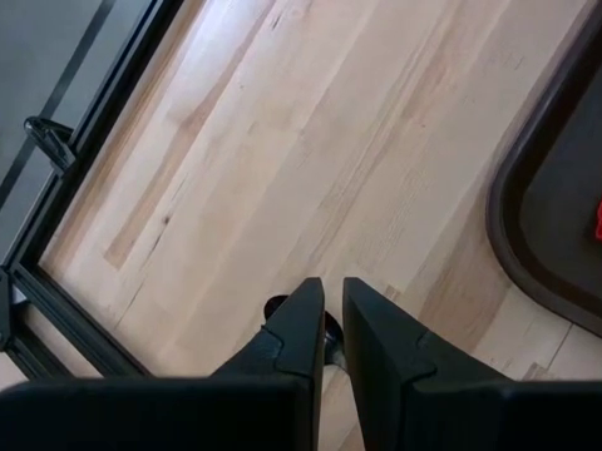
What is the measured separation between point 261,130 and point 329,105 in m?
0.06

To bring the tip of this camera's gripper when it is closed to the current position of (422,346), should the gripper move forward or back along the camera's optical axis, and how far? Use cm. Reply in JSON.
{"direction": "back", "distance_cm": 4.1}

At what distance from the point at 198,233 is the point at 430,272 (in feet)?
0.64

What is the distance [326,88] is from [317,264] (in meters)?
0.14

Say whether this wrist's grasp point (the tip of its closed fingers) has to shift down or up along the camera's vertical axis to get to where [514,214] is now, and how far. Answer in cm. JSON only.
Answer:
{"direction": "up", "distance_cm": 2.7}

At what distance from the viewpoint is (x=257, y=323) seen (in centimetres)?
32.2

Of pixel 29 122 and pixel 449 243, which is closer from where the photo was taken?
pixel 449 243

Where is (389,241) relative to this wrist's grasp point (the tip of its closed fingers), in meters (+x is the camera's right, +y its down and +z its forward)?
(0.054, -0.008, 0.186)

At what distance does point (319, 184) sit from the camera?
32.1 cm

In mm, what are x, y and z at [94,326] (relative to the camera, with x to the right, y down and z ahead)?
(-189, 92, 368)

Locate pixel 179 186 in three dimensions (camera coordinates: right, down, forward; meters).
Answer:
(-0.109, -0.036, 0.365)

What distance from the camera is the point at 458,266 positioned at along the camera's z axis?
0.28 m

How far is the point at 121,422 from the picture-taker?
0.03 metres

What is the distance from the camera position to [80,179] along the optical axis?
40.3 centimetres

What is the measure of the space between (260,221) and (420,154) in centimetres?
13.5

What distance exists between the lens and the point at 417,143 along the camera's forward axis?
0.30 m

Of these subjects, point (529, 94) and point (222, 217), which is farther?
point (222, 217)

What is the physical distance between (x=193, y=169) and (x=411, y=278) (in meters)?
0.21

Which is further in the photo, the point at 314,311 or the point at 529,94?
the point at 529,94

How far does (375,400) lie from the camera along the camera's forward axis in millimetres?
81

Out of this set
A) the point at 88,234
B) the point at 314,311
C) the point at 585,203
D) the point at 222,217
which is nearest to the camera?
the point at 314,311

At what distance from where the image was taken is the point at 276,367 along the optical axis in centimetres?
6.1

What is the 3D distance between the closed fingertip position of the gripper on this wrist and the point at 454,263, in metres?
0.19

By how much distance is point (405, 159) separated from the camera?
0.30 metres

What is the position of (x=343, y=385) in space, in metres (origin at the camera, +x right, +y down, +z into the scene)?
(0.030, 0.115, 0.292)

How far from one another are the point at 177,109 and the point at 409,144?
216 millimetres

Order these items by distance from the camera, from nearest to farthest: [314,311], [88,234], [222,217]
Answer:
[314,311]
[222,217]
[88,234]
